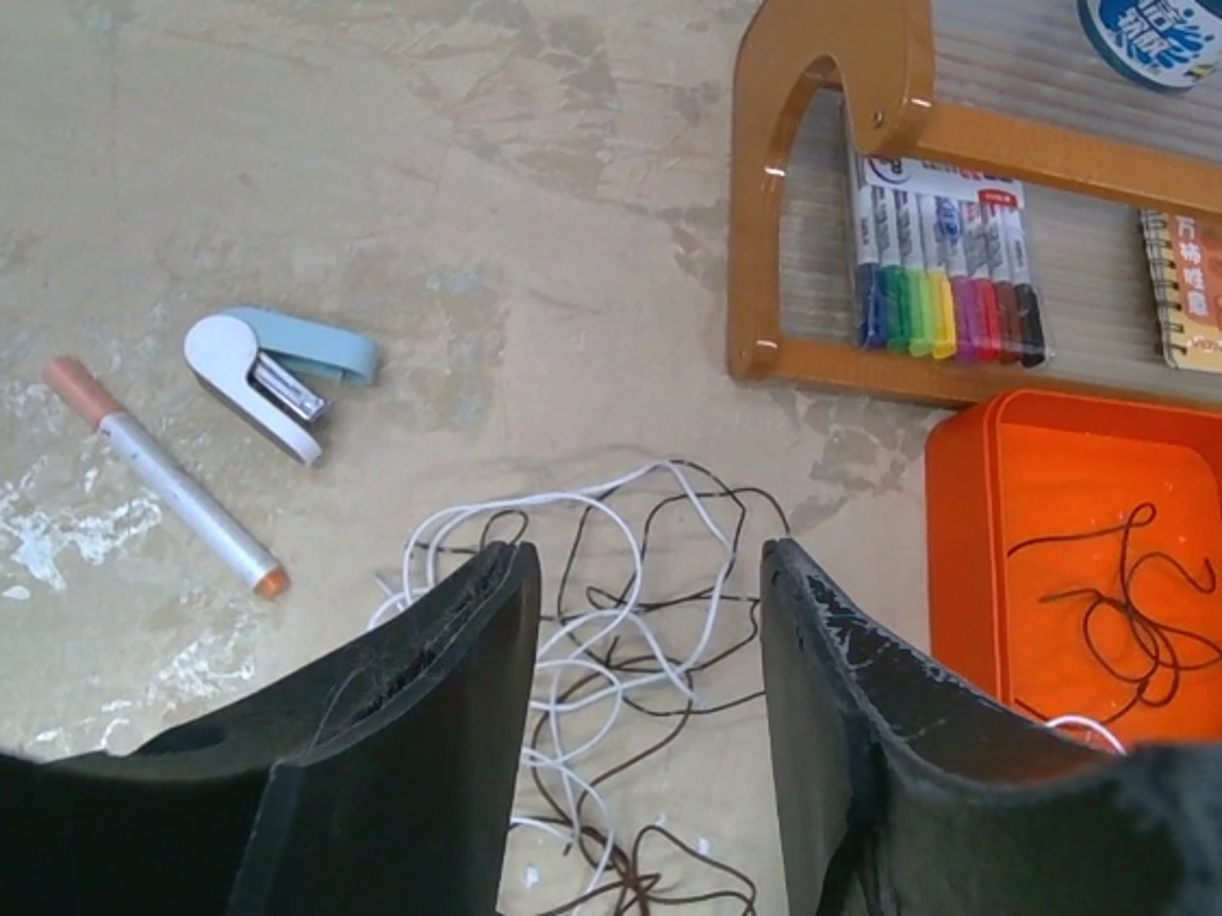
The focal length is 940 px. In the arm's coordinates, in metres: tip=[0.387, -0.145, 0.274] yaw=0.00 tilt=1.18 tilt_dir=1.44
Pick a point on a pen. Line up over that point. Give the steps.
Pen: at (83, 393)
Going straight down, the gripper lands at: (484, 661)
Offset right in the picture ≈ -0.160 m
Offset up in the picture ≈ 0.095 m
Picture right, in the arm's axes = (cos(yaw), sin(yaw)) = (cos(0.00), sin(0.00)) = (1.000, 0.000)
Picture up, in the arm's axes = (-sin(yaw), cos(yaw)) = (0.000, 1.000)
Move = offset right × picture right + offset up × picture up = -0.160 × (1.000, 0.000) + 0.095 × (0.000, 1.000) = (-0.160, 0.095) m
New position = tip + move = (0.387, -0.145) + (-0.160, 0.095) = (0.227, -0.050) m
Length of the move = √((-0.160)² + 0.095²) = 0.186 m
Lined up already (within 0.02 m)? 0.186 ≥ 0.02, so no
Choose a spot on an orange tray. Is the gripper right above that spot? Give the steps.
Orange tray: at (1049, 461)
Going straight down, the gripper lands at: (484, 661)
Offset right in the picture ≈ 0.283 m
Offset up in the picture ≈ 0.105 m
Picture right, in the arm's axes = (cos(yaw), sin(yaw)) = (cos(0.00), sin(0.00)) = (1.000, 0.000)
Picture up, in the arm's axes = (-sin(yaw), cos(yaw)) = (0.000, 1.000)
Move = offset right × picture right + offset up × picture up = 0.283 × (1.000, 0.000) + 0.105 × (0.000, 1.000) = (0.283, 0.105) m
New position = tip + move = (0.387, -0.145) + (0.283, 0.105) = (0.670, -0.040) m
Length of the move = √(0.283² + 0.105²) = 0.302 m
Lined up (within 0.02 m)? 0.302 ≥ 0.02, so no
